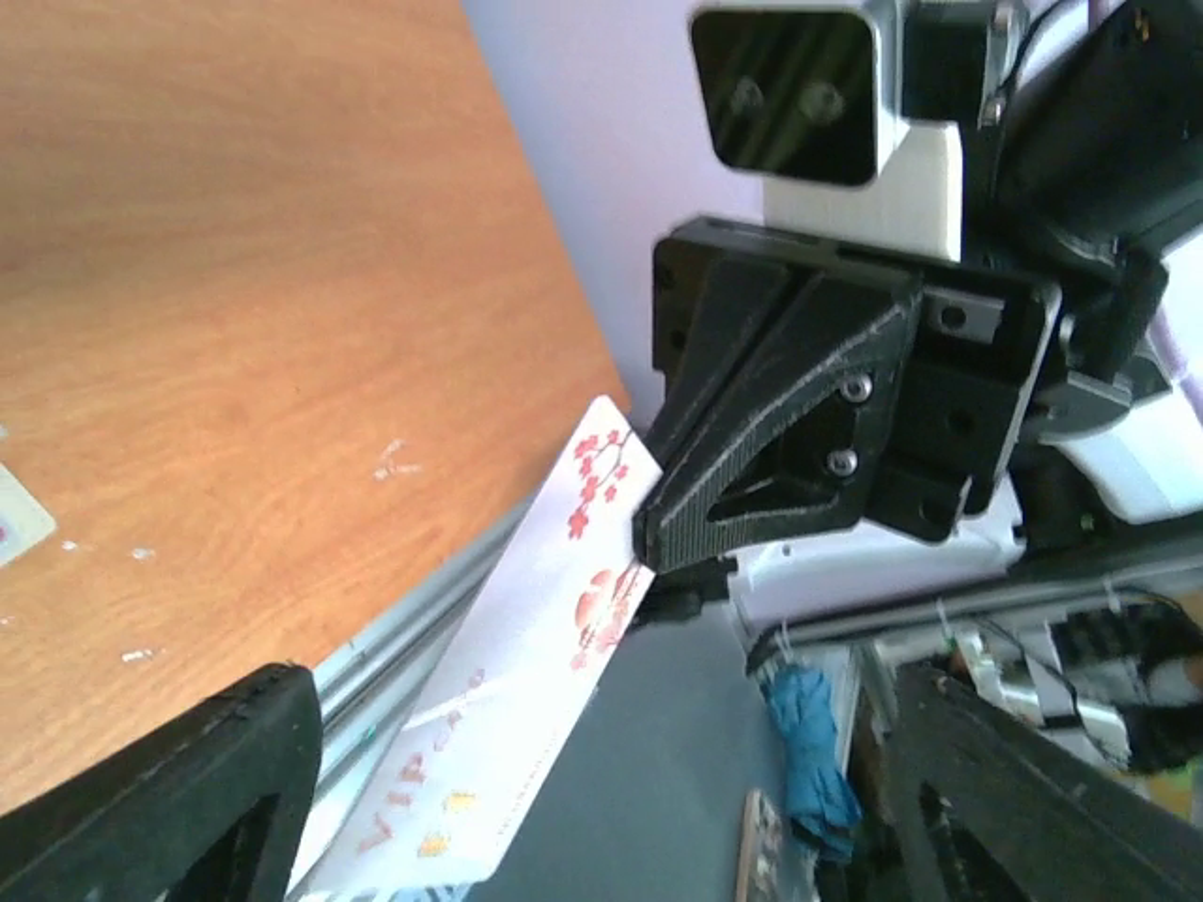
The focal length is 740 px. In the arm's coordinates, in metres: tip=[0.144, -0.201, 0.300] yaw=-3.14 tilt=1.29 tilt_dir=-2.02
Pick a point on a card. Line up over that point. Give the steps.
Card: at (448, 797)
Where the gripper would land: (399, 738)
Offset right in the image ≈ 0.020 m
Offset up in the image ≈ -0.005 m
Image right, in the arm's axes = (cos(yaw), sin(yaw)) = (cos(-3.14), sin(-3.14)) = (-1.000, -0.002)
Image up, in the arm's axes = (-sin(yaw), cos(yaw)) = (0.002, -1.000)
Move = offset right * image right + offset up * image up = 0.020 * (-1.000, -0.002) + (-0.005) * (0.002, -1.000) = (-0.020, 0.005) m
Target = tip + move = (0.144, -0.201) + (-0.020, 0.005) = (0.124, -0.196) m
Distance to move = sqrt((-0.020)^2 + 0.005^2) = 0.021 m
Lined up before the move (within 0.02 m)? 0.021 >= 0.02, so no
